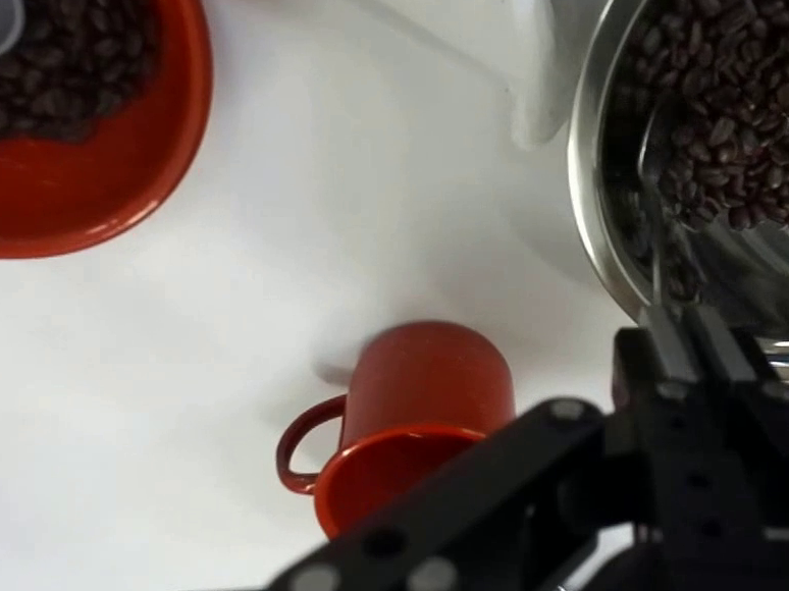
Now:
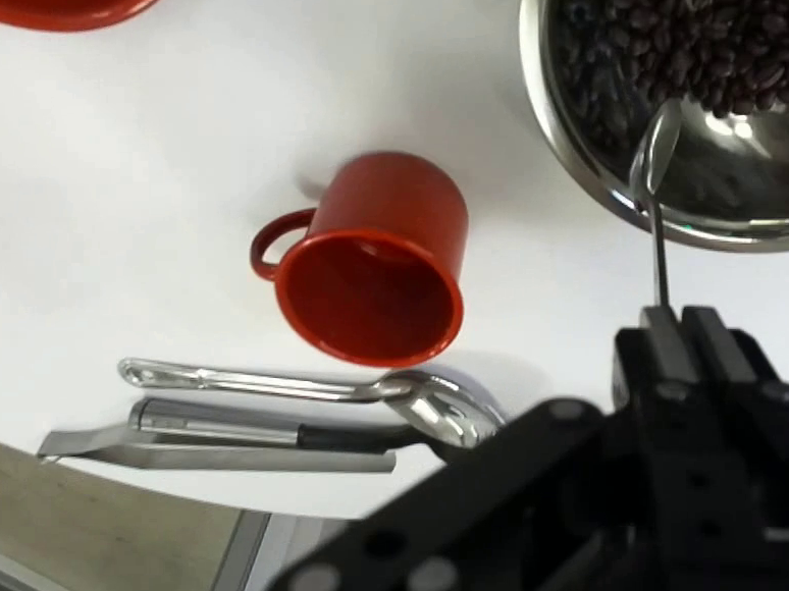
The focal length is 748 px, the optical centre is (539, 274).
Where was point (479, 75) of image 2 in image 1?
[513, 228]
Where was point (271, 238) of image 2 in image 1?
[299, 436]
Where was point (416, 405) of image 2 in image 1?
out of view
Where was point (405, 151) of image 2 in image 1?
[437, 319]
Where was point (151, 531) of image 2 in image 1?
out of view
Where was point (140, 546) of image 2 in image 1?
out of view
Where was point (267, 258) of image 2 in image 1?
[296, 464]
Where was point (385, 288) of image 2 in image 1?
hidden
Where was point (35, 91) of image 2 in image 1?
[13, 317]
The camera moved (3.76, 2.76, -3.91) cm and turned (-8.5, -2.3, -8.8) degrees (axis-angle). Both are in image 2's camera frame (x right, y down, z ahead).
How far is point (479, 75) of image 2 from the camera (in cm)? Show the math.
In image 1: (513, 228)
Lens distortion: small
Corrected for the turn = (513, 228) rotated by (8.5, 2.3, 8.8) degrees = (559, 114)
Shift in x = 559 − 479 = 80 px
Pixels from centre = 559 − 539 = 20 px
Depth = (focal length × move right − pixels from centre × move ahead) / shift = (748 × 3.76 − 20 × (-3.91)) / 80 = (2812.48 − (-78.2)) / 80 = 2890.68 / 80 = 36.1 cm
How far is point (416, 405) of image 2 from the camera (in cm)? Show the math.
In image 1: out of view, so can't triangulate
Depth ≈ 49.2 cm
